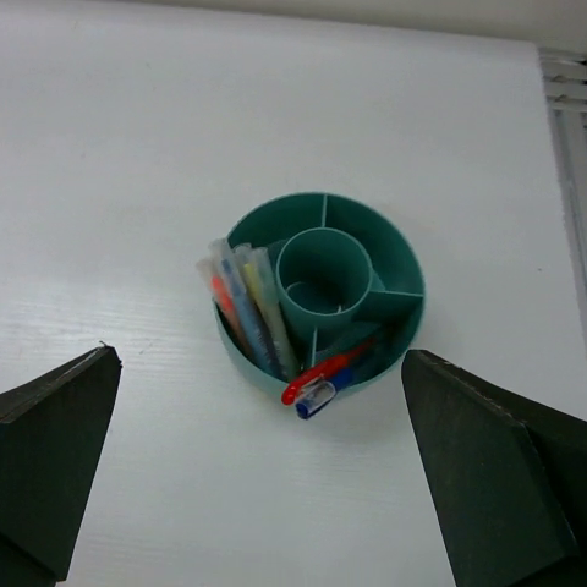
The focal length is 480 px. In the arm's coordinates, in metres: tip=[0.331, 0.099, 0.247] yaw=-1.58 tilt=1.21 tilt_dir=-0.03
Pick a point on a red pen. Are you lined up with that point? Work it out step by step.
Red pen: at (333, 371)
Where the gripper would land if it went straight down: (246, 427)
Offset right in the image ≈ 0.054 m
Offset up in the image ≈ 0.027 m
Image right, in the arm's axes = (cos(yaw), sin(yaw)) = (cos(-1.58), sin(-1.58)) = (-0.009, -1.000)
Image up, in the arm's axes = (-sin(yaw), cos(yaw)) = (1.000, -0.009)
Move = offset right × image right + offset up × image up = 0.054 × (-0.009, -1.000) + 0.027 × (1.000, -0.009) = (0.027, -0.054) m
Target = tip + move = (0.331, 0.099) + (0.027, -0.054) = (0.358, 0.045) m
Length of the move = √(0.027² + (-0.054)²) = 0.060 m
Lined up (within 0.02 m)? 0.060 ≥ 0.02, so no
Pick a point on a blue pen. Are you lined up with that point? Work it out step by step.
Blue pen: at (314, 398)
Where the gripper would land if it went straight down: (246, 427)
Offset right in the image ≈ 0.037 m
Offset up in the image ≈ 0.006 m
Image right, in the arm's axes = (cos(yaw), sin(yaw)) = (cos(-1.58), sin(-1.58)) = (-0.009, -1.000)
Image up, in the arm's axes = (-sin(yaw), cos(yaw)) = (1.000, -0.009)
Move = offset right × image right + offset up × image up = 0.037 × (-0.009, -1.000) + 0.006 × (1.000, -0.009) = (0.006, -0.037) m
Target = tip + move = (0.331, 0.099) + (0.006, -0.037) = (0.337, 0.062) m
Length of the move = √(0.006² + (-0.037)²) = 0.037 m
Lined up (within 0.02 m)? 0.037 ≥ 0.02, so no
